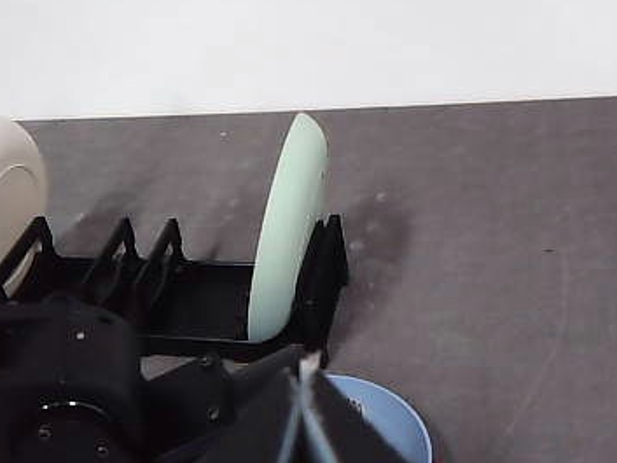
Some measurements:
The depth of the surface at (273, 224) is 556 mm.
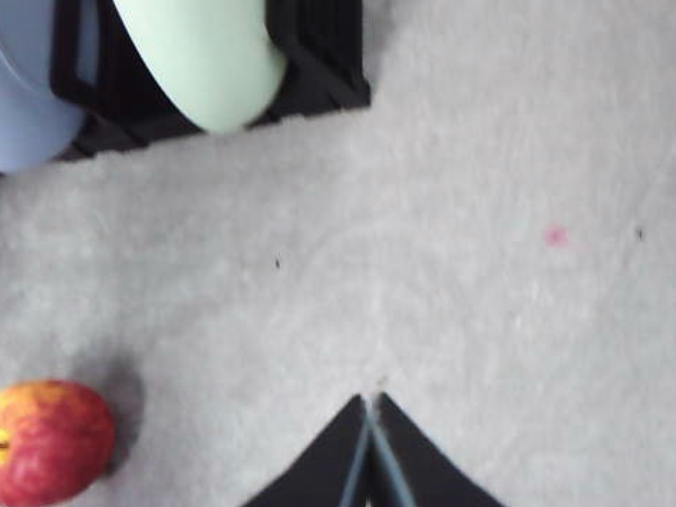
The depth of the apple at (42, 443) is 369 mm.
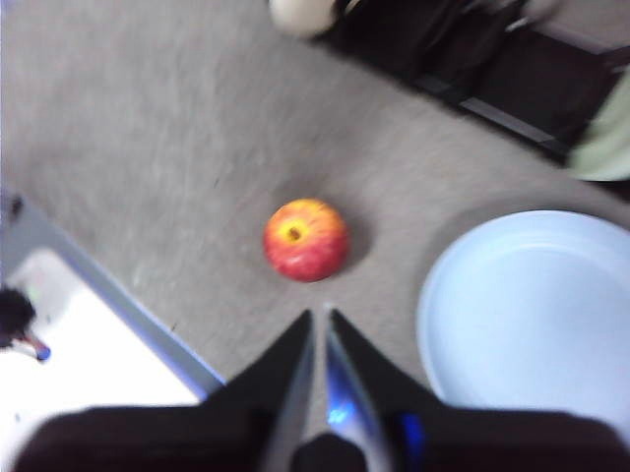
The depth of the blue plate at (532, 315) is 364 mm.
